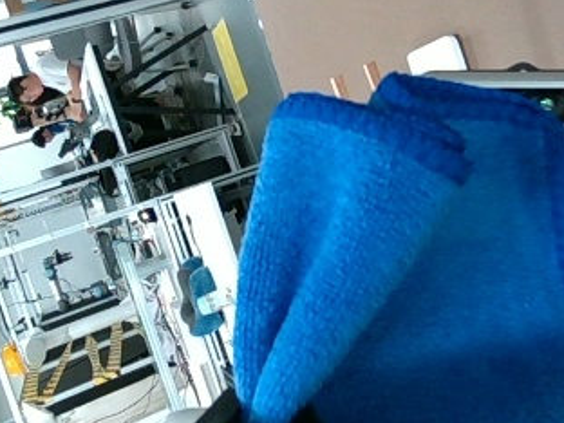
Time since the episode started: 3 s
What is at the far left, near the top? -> It looks like people sitting or working in the background.
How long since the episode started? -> 3 seconds
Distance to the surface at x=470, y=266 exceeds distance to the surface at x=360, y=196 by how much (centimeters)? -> The surface at x=470, y=266 sits 2.1 cm further back.
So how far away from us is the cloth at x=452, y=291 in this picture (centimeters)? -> Looks like 16.1 cm.
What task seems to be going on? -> Handling or folding a cloth
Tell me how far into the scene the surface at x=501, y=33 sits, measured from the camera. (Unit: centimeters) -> Somewhere near 72.0 cm.
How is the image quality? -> Low resolution and slightly blurry
